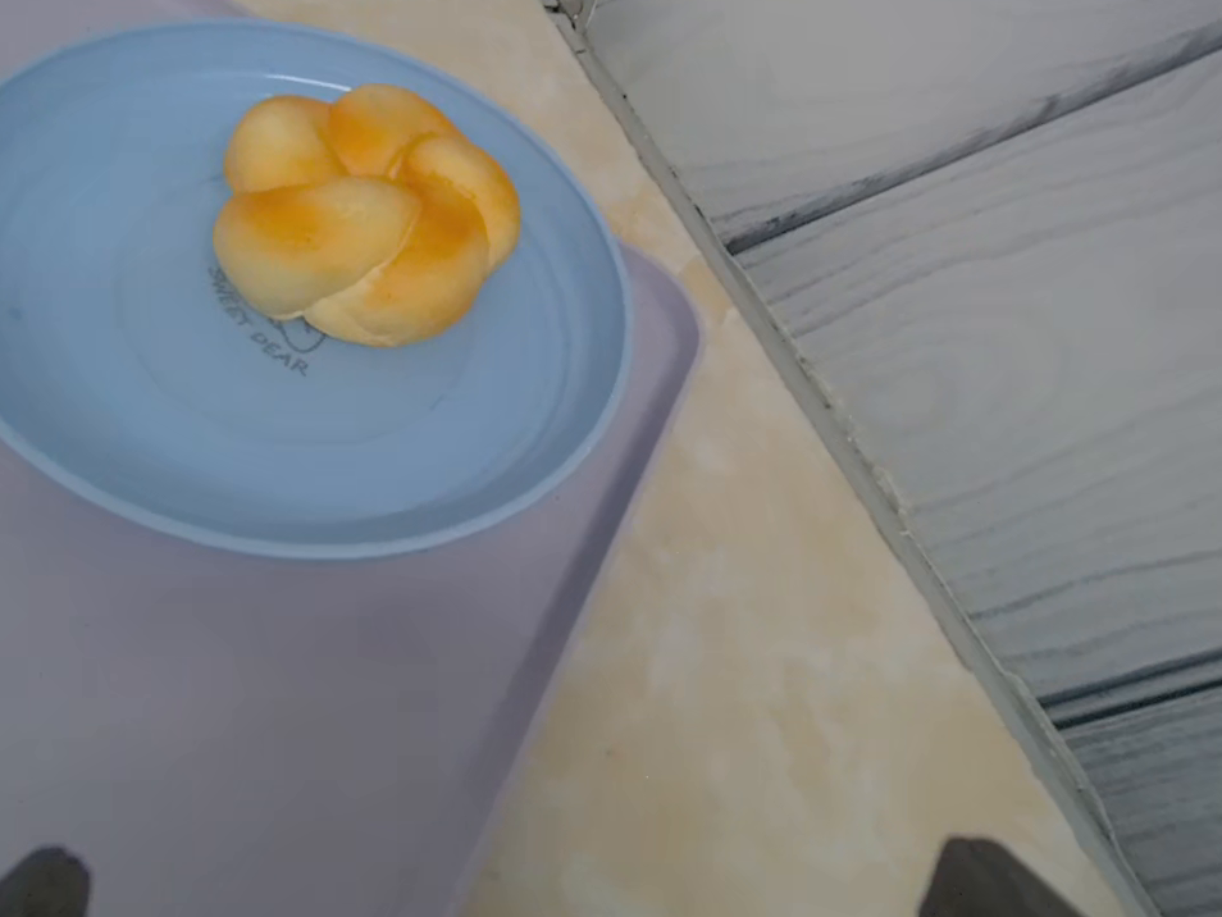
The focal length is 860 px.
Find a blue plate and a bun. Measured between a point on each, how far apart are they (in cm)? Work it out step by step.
Blue plate: at (268, 438), depth: about 21.4 cm
Bun: at (370, 219), depth: about 22.2 cm
Offset across the image: about 5.7 cm
Depth offset = 22.2 - 21.4 = 0.8 cm
Distance = sqrt(offset across the image^2 + depth offset^2) = sqrt(5.7^2 + 0.8^2) = 5.8 cm
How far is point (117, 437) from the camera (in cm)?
19.6
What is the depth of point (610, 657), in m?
0.223
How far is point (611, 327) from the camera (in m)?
0.254
